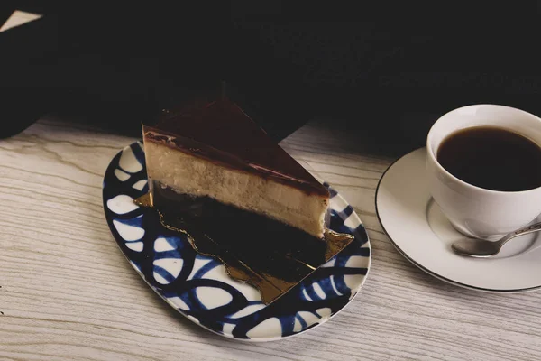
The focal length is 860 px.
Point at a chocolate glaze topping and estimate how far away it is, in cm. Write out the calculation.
Position in the image: (227, 142)
Opposite edges: (160, 115), (326, 190)
Size in the image = sqrt((326 - 160)**2 + (190 - 115)**2) = 182 px
Real size ~ 11.3 cm
Distance from the camera = focal length * real size / size in the image = 860 * 11.3 / 182 = 53.4 cm
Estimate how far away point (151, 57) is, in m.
0.633
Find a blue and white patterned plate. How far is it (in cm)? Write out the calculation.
Position in the image: (209, 273)
Opposite edges: (108, 223), (343, 306)
Size in the image = sqrt((343 - 108)**2 + (306 - 223)**2) = 249 px
Real size ~ 14.8 cm
Distance from the camera = focal length * real size / size in the image = 860 * 14.8 / 249 = 51.1 cm
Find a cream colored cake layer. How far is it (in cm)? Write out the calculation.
Position in the image: (236, 189)
Opposite edges: (146, 158), (323, 217)
Size in the image = sqrt((323 - 146)**2 + (217 - 158)**2) = 187 px
Real size ~ 11.6 cm
Distance from the camera = focal length * real size / size in the image = 860 * 11.6 / 187 = 53.3 cm
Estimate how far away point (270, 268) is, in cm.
52.6
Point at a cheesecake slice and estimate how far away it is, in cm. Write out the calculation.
Position in the image: (229, 167)
Opposite edges: (142, 129), (326, 210)
Size in the image = sqrt((326 - 142)**2 + (210 - 129)**2) = 201 px
Real size ~ 12.5 cm
Distance from the camera = focal length * real size / size in the image = 860 * 12.5 / 201 = 53.5 cm
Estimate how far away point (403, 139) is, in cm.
62.8
